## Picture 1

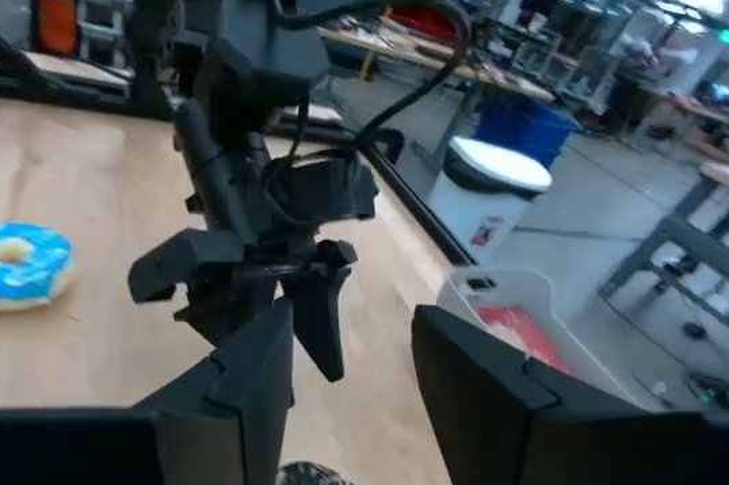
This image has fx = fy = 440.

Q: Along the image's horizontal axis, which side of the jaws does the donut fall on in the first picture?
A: left
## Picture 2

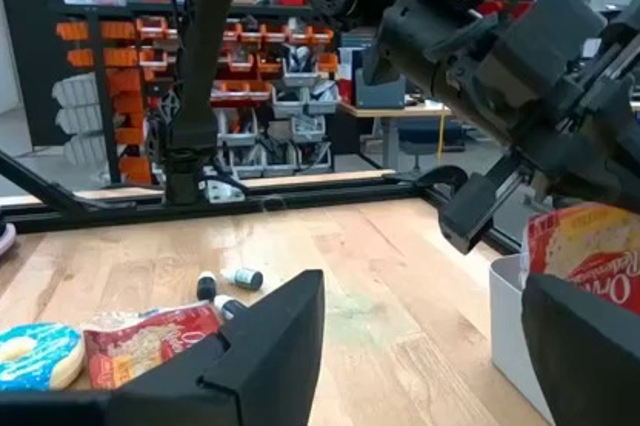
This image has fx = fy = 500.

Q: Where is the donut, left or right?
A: left
